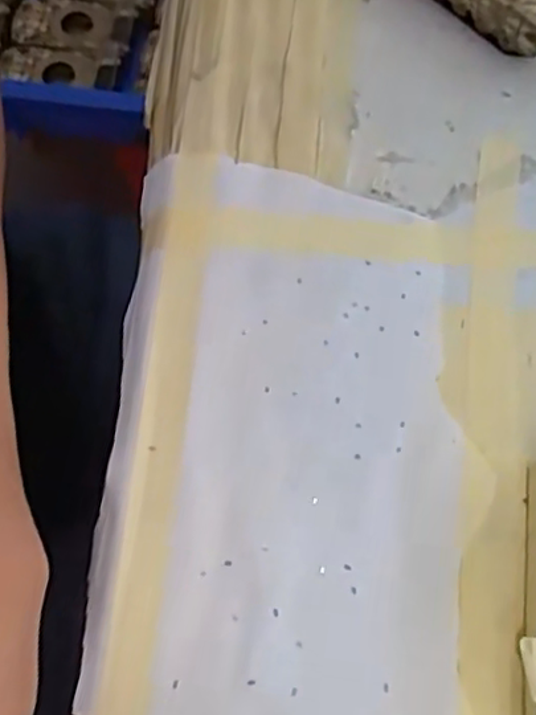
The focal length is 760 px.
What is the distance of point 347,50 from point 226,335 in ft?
0.408

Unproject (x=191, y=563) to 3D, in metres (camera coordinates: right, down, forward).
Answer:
(-0.021, 0.061, 0.226)

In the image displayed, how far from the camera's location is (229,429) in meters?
0.242

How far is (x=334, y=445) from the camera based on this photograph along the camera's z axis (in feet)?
0.781

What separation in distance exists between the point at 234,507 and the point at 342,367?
0.057m

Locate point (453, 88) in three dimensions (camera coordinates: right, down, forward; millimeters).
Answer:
(72, -102, 288)

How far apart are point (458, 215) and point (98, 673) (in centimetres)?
18.9

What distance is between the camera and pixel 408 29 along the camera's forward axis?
30.1 cm

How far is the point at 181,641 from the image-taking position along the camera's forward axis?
0.218 meters

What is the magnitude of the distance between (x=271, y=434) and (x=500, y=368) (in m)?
0.079

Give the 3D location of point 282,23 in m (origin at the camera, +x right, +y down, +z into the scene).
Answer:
(0.008, -0.126, 0.296)

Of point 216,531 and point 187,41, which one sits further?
point 187,41

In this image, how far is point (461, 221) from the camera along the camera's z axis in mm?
267

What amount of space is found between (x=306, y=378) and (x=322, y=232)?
0.175ft

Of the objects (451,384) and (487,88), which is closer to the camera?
(451,384)

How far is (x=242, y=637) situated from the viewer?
0.217 meters

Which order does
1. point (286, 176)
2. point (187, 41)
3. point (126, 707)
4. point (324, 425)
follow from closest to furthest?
point (126, 707) < point (324, 425) < point (286, 176) < point (187, 41)

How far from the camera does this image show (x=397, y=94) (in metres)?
0.285

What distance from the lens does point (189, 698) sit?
0.698ft

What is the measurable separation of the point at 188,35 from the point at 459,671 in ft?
0.812

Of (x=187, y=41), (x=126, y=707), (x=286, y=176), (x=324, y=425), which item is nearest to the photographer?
(x=126, y=707)

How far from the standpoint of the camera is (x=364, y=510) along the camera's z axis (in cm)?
22.9

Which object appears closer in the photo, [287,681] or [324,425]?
[287,681]
